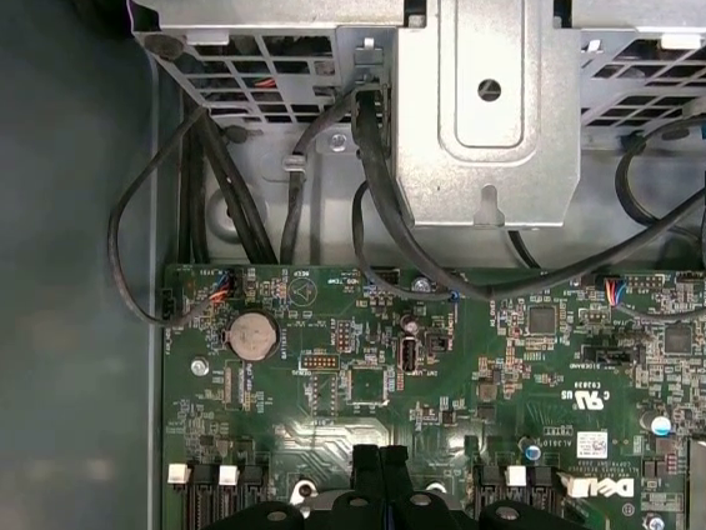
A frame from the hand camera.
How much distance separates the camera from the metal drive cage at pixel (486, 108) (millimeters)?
Approx. 131 millimeters.
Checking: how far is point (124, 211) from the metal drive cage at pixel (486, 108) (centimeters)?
Approx. 13.3 centimeters.
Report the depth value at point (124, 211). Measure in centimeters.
Approx. 18.3 centimeters.
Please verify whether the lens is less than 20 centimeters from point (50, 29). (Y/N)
Y.
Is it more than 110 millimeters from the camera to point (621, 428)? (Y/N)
Y.
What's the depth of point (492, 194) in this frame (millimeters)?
Approx. 130 millimeters.
